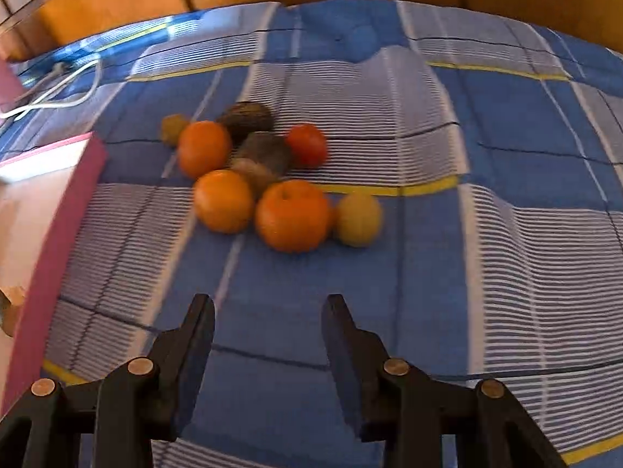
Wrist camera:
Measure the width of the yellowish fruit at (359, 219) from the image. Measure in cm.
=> Best guess: 2.5 cm.
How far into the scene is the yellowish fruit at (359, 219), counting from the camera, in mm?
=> Roughly 165 mm.
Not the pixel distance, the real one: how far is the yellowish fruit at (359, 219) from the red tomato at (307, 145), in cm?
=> They're about 6.2 cm apart.
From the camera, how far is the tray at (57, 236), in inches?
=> The camera is 7.9 in from the tray at (57, 236).
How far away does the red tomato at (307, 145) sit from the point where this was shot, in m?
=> I'd estimate 0.202 m.
